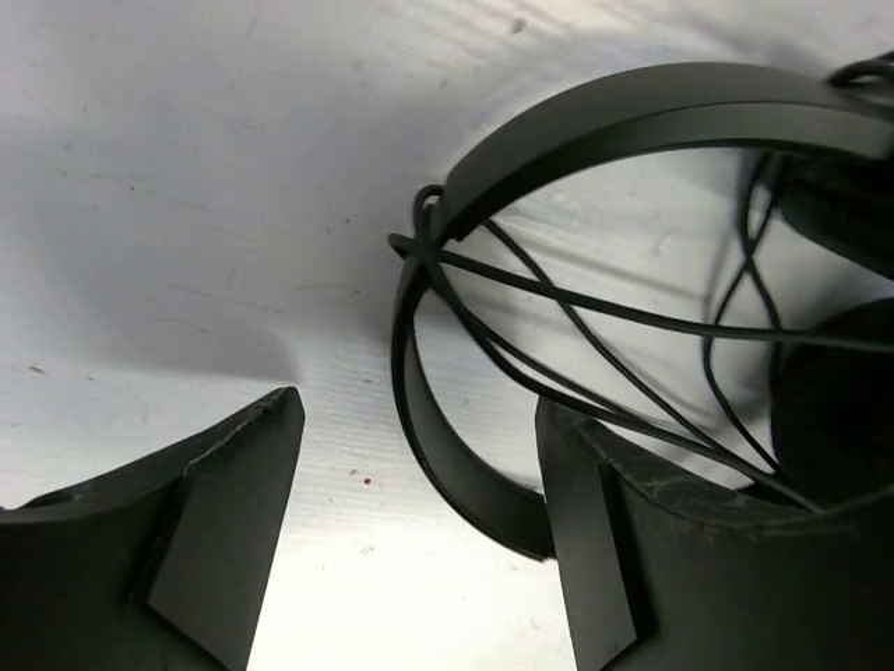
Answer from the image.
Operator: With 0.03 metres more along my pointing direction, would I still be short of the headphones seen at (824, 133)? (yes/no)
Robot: no
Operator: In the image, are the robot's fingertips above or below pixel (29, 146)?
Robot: In the image, the robot's fingertips are below pixel (29, 146).
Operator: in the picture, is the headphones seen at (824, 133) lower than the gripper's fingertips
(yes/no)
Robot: No.
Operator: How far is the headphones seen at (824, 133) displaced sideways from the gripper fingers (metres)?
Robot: Looks like 0.080 metres to the right.
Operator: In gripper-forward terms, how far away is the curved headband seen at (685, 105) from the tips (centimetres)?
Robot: About 1.4 centimetres.
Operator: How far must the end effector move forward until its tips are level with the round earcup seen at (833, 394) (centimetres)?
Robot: About 1.3 centimetres, forward only.
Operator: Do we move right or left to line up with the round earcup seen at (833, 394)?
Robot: Right!
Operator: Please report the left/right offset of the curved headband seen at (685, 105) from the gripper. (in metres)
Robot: Close to 0.050 metres to the right.
